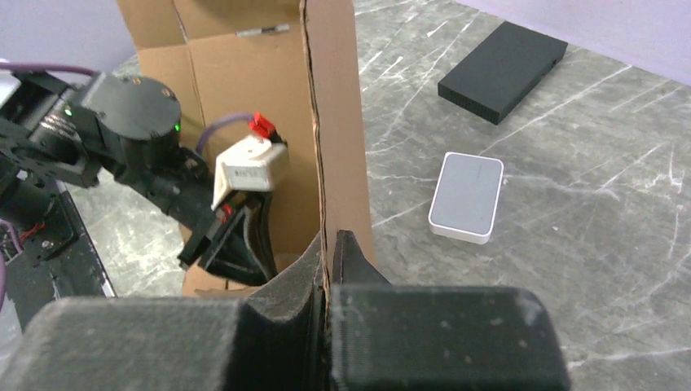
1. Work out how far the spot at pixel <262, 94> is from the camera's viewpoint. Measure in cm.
37.1cm
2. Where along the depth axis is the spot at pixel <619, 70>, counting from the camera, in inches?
18.7in
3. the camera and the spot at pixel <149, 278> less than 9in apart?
Nope
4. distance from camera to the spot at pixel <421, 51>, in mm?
574mm
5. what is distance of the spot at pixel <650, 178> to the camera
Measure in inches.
15.5in
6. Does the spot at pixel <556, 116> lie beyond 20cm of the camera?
Yep
